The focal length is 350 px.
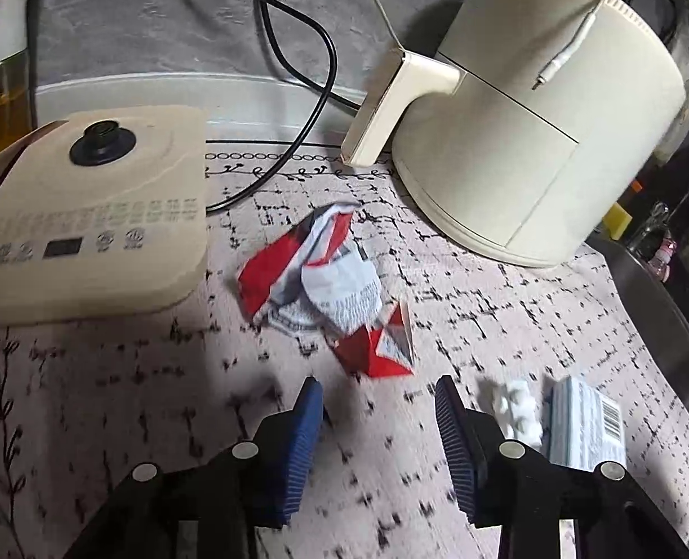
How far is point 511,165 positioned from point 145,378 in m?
0.266

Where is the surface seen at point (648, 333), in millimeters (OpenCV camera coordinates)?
(604, 100, 489)

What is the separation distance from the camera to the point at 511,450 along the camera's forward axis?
0.071 meters

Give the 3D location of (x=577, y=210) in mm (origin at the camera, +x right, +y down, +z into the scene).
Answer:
(196, -62, 243)

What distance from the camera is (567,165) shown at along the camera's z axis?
0.208 meters

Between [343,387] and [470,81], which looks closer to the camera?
[343,387]

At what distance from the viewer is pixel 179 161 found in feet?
0.702

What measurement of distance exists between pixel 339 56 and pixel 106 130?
248 mm

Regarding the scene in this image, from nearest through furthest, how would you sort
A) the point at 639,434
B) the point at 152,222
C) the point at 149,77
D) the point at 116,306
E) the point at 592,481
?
the point at 592,481 < the point at 116,306 < the point at 152,222 < the point at 639,434 < the point at 149,77

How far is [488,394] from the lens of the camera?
0.194m

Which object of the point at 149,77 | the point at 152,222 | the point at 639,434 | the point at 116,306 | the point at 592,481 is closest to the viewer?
the point at 592,481

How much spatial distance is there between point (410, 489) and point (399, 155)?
28.9cm

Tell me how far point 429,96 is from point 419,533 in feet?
1.043

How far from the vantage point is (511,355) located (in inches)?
8.82

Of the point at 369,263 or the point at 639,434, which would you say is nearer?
the point at 369,263

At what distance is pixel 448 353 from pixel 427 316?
30mm

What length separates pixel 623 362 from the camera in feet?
0.864

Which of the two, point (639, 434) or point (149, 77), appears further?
point (149, 77)

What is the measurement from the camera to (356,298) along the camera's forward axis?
0.163m

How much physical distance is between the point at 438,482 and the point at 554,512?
11.5 cm

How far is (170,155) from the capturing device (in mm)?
216

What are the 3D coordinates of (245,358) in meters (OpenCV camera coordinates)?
(-0.050, 0.039, 0.168)

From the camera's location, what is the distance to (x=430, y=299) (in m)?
0.237
